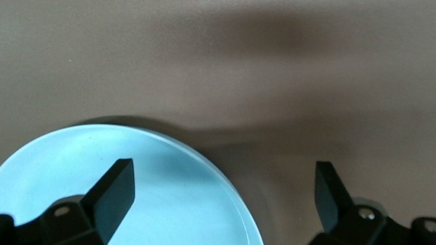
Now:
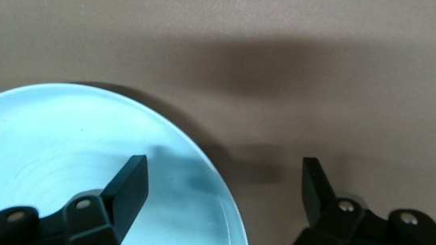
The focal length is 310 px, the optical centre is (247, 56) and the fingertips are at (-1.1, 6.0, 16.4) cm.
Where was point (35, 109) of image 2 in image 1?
[54, 157]
